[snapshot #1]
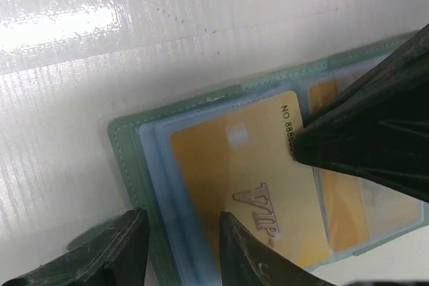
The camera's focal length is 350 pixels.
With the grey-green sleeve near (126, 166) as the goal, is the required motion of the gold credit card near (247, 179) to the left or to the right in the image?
left
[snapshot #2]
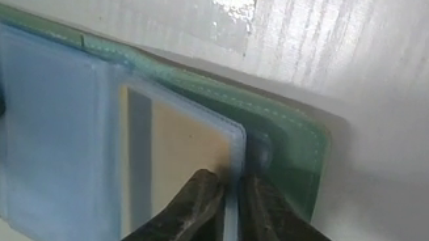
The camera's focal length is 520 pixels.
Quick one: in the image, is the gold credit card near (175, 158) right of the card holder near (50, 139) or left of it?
right
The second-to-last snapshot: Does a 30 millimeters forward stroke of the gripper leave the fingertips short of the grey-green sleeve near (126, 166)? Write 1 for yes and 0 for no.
0
